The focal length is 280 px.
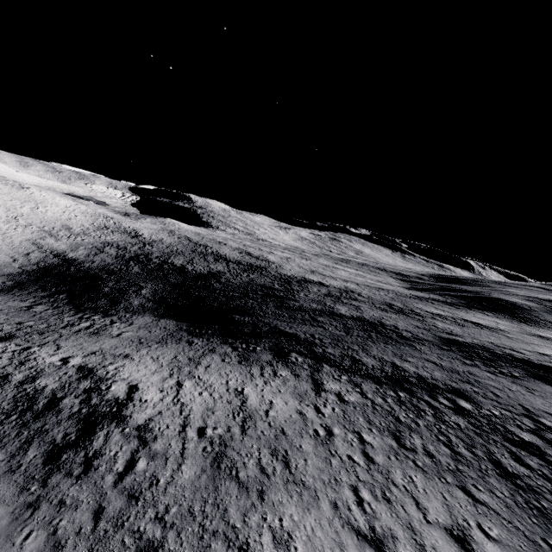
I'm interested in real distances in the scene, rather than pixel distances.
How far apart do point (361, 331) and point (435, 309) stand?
30.9 m

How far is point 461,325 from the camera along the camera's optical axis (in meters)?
44.6

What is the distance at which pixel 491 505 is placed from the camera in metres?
11.1

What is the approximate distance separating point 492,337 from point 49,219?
104 m

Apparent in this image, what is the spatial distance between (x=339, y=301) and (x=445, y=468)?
39.7 meters

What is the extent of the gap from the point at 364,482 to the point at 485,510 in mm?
4645

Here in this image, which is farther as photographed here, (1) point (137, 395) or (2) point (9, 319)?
(2) point (9, 319)

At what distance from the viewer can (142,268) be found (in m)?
63.7

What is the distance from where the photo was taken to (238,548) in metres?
8.23

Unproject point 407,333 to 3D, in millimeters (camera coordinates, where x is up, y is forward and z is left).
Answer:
(-7585, 36500, -17395)

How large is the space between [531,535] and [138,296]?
49.6 metres

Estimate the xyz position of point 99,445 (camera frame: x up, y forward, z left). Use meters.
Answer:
(-7.28, 11.86, 7.58)

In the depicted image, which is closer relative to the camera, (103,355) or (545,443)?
(545,443)

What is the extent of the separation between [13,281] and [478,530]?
6590 centimetres

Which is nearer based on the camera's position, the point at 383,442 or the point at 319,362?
the point at 383,442

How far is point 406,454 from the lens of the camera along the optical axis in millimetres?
13609

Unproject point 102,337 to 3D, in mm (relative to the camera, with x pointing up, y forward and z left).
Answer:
(-6246, 27953, 17602)

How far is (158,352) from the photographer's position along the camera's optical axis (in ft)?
80.6

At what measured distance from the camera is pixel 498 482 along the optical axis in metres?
12.4

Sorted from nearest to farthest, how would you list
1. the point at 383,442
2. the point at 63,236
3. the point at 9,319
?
the point at 383,442 → the point at 9,319 → the point at 63,236

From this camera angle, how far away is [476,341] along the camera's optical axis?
116 ft

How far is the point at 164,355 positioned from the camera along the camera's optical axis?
78.1 feet

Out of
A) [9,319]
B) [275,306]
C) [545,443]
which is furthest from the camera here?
[275,306]
